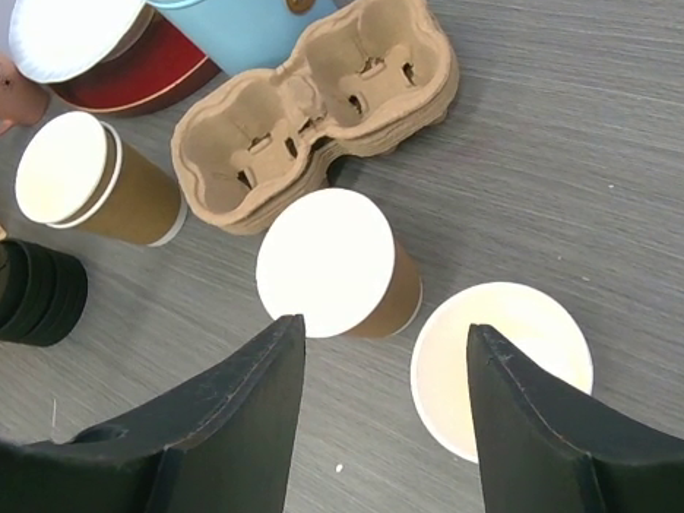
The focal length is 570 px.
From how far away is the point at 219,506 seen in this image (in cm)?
8.0

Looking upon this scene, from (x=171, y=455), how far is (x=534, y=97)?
0.40m

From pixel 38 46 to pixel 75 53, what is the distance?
58mm

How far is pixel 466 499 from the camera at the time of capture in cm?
34.4

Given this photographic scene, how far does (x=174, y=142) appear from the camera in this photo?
436mm

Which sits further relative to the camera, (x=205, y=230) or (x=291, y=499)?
(x=205, y=230)

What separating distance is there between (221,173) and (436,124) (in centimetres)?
16.6

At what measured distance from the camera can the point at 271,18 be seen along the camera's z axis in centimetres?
40.9

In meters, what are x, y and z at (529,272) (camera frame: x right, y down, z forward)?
(0.123, 0.011, 0.366)

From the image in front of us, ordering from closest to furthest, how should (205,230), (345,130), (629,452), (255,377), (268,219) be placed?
(629,452) < (255,377) < (345,130) < (268,219) < (205,230)

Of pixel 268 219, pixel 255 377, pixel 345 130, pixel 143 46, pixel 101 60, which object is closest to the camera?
pixel 255 377

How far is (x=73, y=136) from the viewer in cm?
44.4

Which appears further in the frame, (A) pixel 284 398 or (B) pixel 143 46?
(B) pixel 143 46

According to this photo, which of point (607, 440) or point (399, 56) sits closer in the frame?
point (607, 440)

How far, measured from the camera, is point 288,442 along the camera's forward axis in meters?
0.13

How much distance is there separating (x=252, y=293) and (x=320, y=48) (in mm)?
192

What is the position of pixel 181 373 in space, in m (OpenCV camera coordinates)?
(-0.127, 0.094, 0.468)

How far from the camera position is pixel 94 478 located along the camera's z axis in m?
0.05

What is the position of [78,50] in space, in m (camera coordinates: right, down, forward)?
(-0.260, -0.204, 0.591)

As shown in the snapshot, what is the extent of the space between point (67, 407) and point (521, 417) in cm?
51.5

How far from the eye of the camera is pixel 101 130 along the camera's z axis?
43.1 cm

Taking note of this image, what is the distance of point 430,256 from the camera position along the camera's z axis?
1.317ft

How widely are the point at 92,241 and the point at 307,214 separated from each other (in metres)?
0.30
